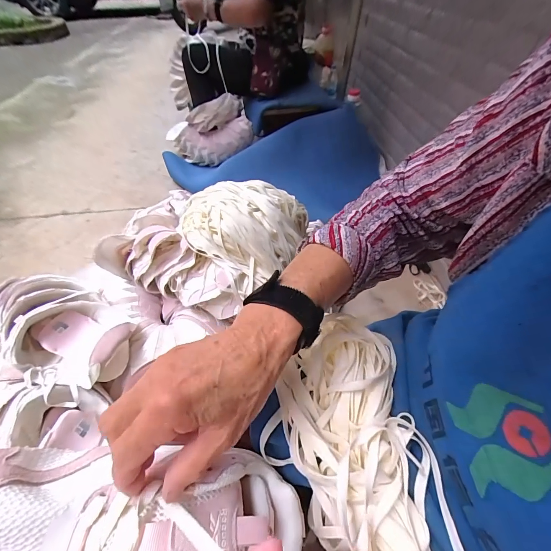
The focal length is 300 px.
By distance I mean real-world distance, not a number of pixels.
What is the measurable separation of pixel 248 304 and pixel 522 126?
8.61 inches

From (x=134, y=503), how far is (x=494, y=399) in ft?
0.815

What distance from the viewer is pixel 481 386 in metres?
0.213

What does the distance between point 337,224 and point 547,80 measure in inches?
6.25

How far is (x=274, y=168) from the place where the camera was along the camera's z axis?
54.38 inches

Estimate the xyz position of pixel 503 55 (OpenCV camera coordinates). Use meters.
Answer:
(0.554, -0.536, 0.732)

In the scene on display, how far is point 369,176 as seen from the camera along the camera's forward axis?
53.95 inches

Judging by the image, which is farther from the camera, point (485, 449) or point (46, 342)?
point (46, 342)

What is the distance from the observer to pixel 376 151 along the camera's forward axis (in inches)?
49.99

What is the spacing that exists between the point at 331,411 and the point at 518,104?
26.9cm

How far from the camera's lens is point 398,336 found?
1.202 ft

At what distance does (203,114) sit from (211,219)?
107.4cm

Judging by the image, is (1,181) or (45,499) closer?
(45,499)

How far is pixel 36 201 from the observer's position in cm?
137.9

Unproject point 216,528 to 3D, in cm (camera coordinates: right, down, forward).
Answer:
(-4.0, 17.0, 20.3)

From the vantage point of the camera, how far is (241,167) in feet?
4.641

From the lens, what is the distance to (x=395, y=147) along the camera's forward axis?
48.45 inches

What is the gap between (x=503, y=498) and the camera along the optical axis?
7.23 inches

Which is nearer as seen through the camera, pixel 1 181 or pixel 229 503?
pixel 229 503

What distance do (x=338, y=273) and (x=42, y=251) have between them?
4.216 feet

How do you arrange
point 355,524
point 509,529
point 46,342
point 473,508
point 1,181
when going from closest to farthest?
point 509,529
point 473,508
point 355,524
point 46,342
point 1,181

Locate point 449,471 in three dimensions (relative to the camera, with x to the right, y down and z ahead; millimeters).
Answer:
(126, 142, 219)

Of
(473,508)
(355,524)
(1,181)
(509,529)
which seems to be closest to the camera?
(509,529)
